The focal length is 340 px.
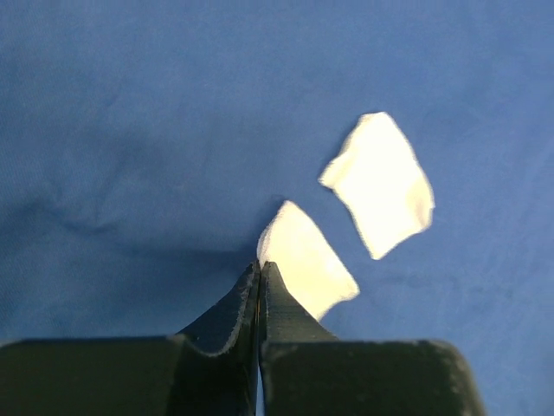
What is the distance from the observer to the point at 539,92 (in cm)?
21.2

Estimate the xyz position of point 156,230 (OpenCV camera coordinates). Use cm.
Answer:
(-5.1, 0.8, 13.6)

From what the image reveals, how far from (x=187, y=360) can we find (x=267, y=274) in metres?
0.091

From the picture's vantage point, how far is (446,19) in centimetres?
17.1

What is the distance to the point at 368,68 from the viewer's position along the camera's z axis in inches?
6.24

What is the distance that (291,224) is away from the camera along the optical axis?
158mm

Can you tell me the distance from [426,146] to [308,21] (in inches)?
3.59

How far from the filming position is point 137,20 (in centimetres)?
11.7

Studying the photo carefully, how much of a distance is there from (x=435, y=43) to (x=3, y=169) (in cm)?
19.5

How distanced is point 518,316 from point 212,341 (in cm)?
28.6

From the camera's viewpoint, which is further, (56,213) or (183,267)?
(183,267)

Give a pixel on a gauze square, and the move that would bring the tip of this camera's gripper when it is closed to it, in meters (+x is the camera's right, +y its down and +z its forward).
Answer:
(306, 259), offset (0.020, -0.001, 0.017)

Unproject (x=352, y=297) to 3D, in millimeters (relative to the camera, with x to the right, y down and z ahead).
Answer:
(39, 48, 188)

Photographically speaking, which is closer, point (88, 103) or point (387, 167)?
point (88, 103)

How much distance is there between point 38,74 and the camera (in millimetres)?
109

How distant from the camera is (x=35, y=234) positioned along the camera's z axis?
11.9 centimetres

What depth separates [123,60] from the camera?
4.64 inches
